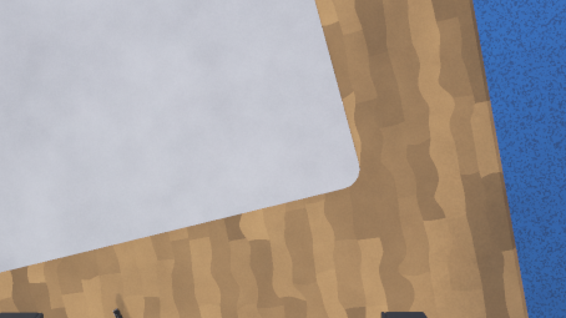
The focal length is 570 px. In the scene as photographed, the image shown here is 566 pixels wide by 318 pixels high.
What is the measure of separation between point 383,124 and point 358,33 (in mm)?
48

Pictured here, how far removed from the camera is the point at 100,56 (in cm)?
31.8

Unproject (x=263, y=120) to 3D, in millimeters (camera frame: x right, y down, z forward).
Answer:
(-10, -21, 305)

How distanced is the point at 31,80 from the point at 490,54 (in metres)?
0.782

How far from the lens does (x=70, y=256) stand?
0.333 meters

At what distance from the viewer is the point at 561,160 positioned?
3.040 feet

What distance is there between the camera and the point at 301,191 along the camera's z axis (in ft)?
0.999

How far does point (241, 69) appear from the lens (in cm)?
30.5

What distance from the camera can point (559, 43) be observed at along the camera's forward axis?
2.991 feet

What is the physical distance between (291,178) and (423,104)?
7.8 centimetres

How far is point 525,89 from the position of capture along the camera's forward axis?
0.927 metres

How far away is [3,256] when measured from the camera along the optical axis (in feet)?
1.115

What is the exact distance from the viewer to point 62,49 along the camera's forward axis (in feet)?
1.057

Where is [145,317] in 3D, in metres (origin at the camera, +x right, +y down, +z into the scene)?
(-0.078, 0.089, 0.327)

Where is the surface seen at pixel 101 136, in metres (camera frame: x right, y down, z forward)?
(-0.103, -0.013, 0.322)
